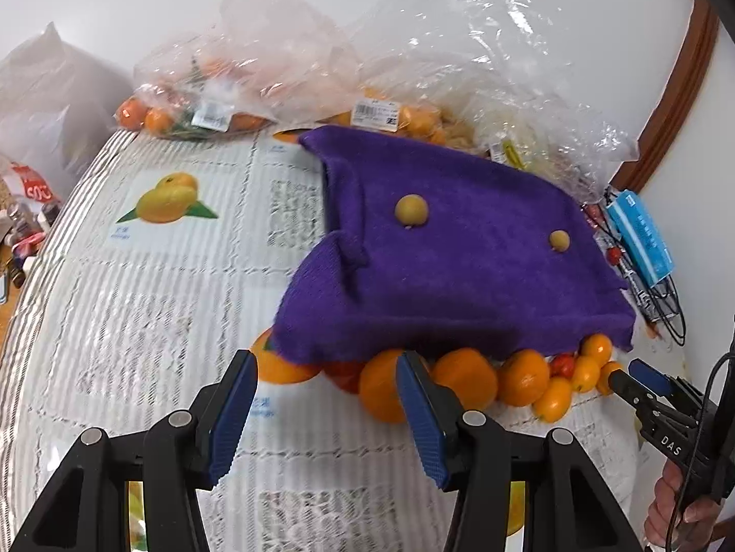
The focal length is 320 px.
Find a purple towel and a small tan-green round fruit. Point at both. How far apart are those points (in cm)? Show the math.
Purple towel: at (479, 278), depth ≈ 24.3 cm
Small tan-green round fruit: at (410, 211), depth ≈ 24.7 cm
Offset across the image ≈ 8.1 cm
Depth offset = 24.7 − 24.3 = 0.4 cm
Distance = √(offset across the image² + depth offset²) = √(8.1² + 0.4²) = 8.1 cm
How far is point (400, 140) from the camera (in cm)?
28.9
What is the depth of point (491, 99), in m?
0.282
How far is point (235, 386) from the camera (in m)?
0.093
